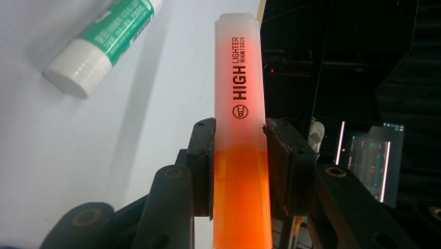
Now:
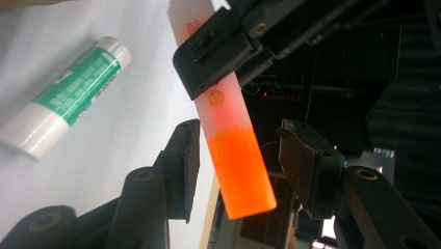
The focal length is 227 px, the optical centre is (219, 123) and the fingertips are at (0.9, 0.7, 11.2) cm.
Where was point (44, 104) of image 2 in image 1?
[89, 40]
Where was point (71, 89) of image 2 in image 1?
[112, 28]
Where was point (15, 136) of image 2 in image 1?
[66, 68]
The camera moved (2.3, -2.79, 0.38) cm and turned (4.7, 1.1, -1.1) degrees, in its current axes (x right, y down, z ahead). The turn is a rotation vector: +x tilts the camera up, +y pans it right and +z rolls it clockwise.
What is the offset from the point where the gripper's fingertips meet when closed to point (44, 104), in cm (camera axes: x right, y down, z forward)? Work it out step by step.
Same point in image 1: (89, 40)
Lens distortion: small
Corrected for the turn = (89, 40) rotated by (-4.7, -1.1, 1.1) degrees = (88, 57)
Shift in y = 57 − 104 = -47 px
Pixels from centre = 57 − 123 = -66 px
Depth = (focal length × move down − pixels from centre × move ahead) / shift = (227 × (-2.79) − (-66) × 0.38) / (-47) = (-633.33 − (-25.08)) / (-47) = -608.25 / (-47) = 12.9 cm
Right of the camera ≈ -10.1 cm
Down from the camera ≈ -1.1 cm
From the fingertips = (right, down, depth) − fingertips = (-10.1, -1.1, 12.9) − (0.9, 0.7, 11.2) = (-11.0, -1.8, 1.7) cm
Would the fingertips close on that exact spot? no
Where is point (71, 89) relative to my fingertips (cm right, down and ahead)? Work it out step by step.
Same point in image 1: (112, 28)
Lens distortion: small
Corrected for the turn = (112, 28) rotated by (-4.7, -1.1, 1.1) degrees = (112, 46)
Shift in y = 46 − 89 = -43 px
Pixels from centre = 46 − 123 = -77 px
Depth = (focal length × move down − pixels from centre × move ahead) / shift = (227 × (-2.79) − (-77) × 0.38) / (-43) = (-633.33 − (-29.26)) / (-43) = -604.07 / (-43) = 14.0 cm
Right of the camera ≈ -9.3 cm
Down from the camera ≈ -2.1 cm
From the fingertips = (right, down, depth) − fingertips = (-9.3, -2.1, 14.0) − (0.9, 0.7, 11.2) = (-10.2, -2.8, 2.8) cm
Would the fingertips close on that exact spot? no
